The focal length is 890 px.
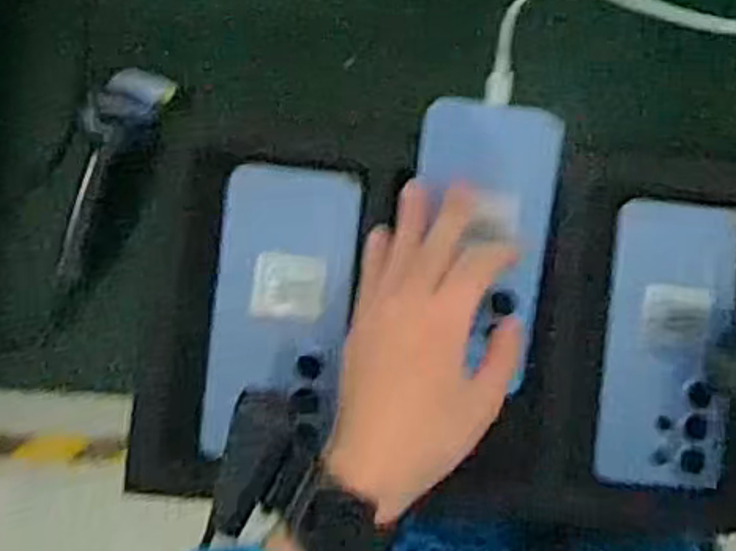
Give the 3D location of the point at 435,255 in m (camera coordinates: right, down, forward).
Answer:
(0.037, -0.011, 0.477)

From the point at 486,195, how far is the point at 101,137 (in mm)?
355

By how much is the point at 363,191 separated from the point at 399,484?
0.18m

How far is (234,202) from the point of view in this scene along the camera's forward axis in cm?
53.1

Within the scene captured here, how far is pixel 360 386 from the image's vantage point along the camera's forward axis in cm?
44.5

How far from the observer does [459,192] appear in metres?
0.50

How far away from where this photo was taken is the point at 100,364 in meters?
0.74

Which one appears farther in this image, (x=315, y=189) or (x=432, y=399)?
(x=315, y=189)

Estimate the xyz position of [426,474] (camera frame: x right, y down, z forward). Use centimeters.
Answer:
(2.9, 9.4, 43.3)

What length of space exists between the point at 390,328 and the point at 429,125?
131 mm

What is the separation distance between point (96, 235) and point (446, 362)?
396 mm

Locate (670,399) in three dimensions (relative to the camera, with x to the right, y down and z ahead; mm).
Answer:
(181, 74, 523)

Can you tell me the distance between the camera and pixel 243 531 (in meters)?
0.45

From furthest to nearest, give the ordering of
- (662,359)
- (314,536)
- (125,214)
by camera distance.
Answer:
(125,214) → (662,359) → (314,536)

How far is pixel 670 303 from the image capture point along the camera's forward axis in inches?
20.53

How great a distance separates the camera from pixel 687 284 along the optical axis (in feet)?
1.71

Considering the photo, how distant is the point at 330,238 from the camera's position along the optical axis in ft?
1.75

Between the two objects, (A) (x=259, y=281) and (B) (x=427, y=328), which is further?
(A) (x=259, y=281)

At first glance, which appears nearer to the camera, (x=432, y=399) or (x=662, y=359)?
(x=432, y=399)

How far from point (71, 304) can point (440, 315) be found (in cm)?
40.6

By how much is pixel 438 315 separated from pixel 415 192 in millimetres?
94

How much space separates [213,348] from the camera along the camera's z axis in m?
0.54

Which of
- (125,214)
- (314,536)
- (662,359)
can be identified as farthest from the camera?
(125,214)
